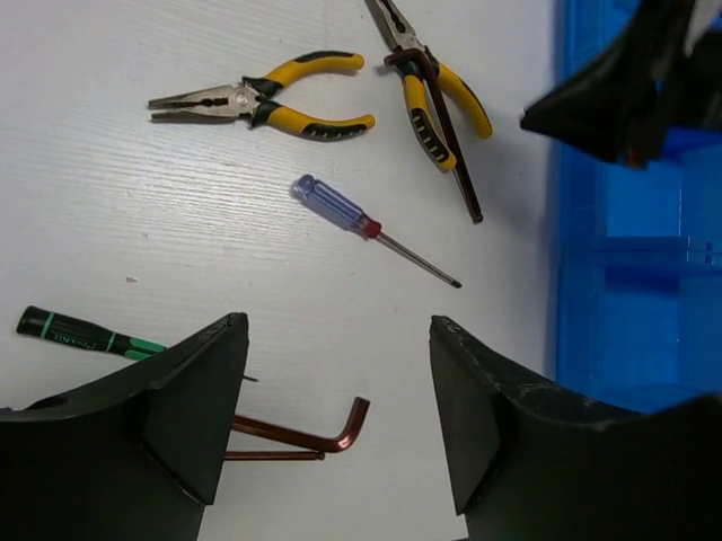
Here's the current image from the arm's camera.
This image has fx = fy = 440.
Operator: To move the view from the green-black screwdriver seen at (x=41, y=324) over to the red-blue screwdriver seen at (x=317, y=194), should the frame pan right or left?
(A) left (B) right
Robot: B
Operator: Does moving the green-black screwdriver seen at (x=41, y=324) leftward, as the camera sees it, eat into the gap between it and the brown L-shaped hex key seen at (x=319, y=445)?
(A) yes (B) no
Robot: B
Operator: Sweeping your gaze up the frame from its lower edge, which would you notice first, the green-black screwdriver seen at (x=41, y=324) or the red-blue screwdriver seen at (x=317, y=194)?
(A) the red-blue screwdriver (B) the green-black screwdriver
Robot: B
